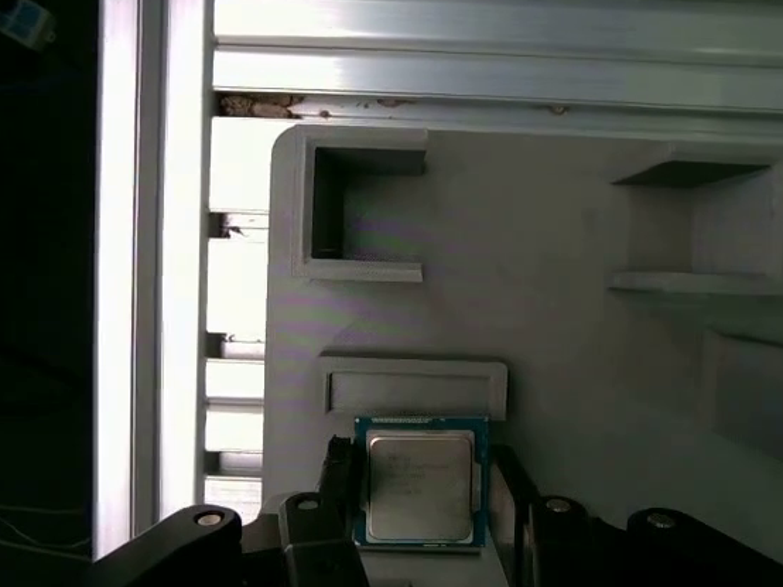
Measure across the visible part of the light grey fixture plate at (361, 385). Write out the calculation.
True size: about 5.5 cm
Opposite edges: (323, 384), (507, 391)
Apparent size = sqrt((507 - 323)^2 + (391 - 384)^2) = 184 px
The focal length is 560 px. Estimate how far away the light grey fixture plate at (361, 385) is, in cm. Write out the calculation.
Depth = focal length * true size / apparent size = 560 * 5.5 / 184 = 16.7 cm
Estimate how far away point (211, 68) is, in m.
0.184
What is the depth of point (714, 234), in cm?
16.6
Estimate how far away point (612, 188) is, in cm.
17.6
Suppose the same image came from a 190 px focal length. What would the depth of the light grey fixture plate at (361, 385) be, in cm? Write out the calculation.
Depth = focal length * true size / apparent size = 190 * 5.5 / 184 = 5.7 cm
